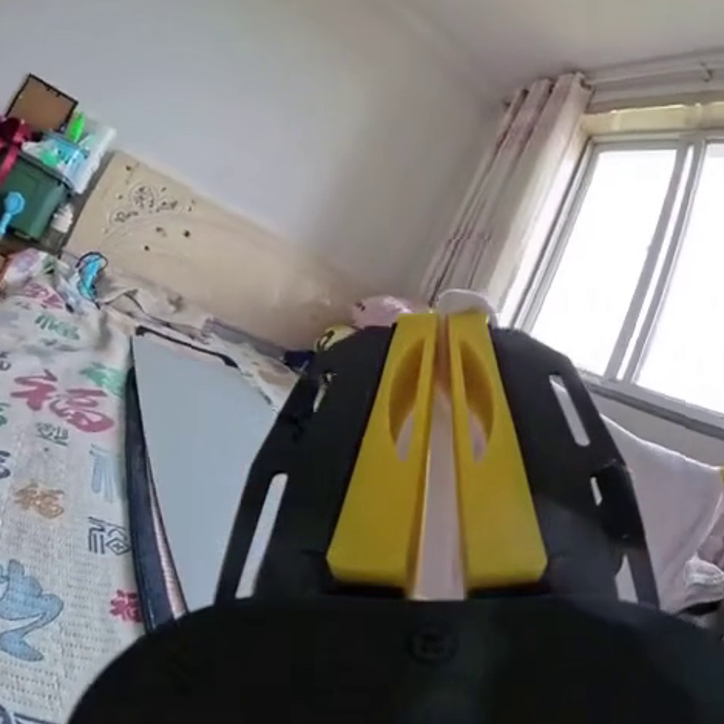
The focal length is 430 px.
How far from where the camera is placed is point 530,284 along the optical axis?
2.778 m

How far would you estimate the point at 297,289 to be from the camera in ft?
9.979

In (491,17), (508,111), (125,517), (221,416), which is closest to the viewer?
(125,517)

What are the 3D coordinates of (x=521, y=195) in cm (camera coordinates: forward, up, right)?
(262.7, 112.0, 105.3)

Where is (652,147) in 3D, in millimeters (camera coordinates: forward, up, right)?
(2267, 1454, 1961)

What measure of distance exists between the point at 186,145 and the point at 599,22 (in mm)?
2835

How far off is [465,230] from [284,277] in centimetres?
134.6

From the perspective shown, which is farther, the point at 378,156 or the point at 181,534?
the point at 378,156

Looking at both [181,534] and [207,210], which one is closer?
[181,534]

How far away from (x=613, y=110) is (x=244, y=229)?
273.6 centimetres

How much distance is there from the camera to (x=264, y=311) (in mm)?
2964

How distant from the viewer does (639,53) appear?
2.030 m

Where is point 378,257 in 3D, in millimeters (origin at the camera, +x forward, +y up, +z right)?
(3296, 811, 121)

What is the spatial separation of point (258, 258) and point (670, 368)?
2.622 m

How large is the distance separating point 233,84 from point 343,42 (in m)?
0.890

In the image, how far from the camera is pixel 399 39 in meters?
2.777

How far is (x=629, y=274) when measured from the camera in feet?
7.418

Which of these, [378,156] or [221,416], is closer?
[221,416]

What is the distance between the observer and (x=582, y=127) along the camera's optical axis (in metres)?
2.637

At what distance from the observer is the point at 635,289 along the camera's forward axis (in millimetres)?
2178

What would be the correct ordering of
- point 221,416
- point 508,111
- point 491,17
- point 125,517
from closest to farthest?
point 125,517 → point 221,416 → point 491,17 → point 508,111

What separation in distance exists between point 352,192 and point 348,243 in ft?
1.247

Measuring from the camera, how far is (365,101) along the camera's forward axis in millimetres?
2850
